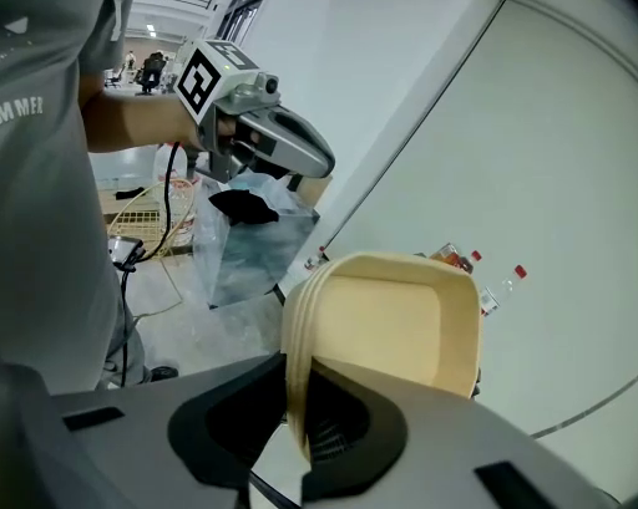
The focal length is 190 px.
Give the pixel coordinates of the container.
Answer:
(395,327)

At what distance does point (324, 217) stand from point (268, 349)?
0.920 m

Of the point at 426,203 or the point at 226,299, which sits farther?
the point at 226,299

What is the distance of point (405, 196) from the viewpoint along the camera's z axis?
3.062 ft

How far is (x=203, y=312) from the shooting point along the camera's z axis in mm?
1052

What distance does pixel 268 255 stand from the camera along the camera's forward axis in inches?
39.83

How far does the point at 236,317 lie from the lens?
45.38 inches

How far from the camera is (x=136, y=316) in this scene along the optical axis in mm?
781

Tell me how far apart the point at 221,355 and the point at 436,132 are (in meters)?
1.673

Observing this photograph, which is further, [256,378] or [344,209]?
[344,209]

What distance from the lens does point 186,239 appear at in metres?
1.155

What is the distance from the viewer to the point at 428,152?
823 millimetres

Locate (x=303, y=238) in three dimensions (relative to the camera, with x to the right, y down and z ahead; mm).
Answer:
(-89, -95, 1088)

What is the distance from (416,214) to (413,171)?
22.1 centimetres

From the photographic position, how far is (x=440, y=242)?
84.6 centimetres

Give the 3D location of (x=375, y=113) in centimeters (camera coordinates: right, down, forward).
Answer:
(27.3, -64.9, 76.5)

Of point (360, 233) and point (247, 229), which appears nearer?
point (247, 229)

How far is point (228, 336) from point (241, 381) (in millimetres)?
1211
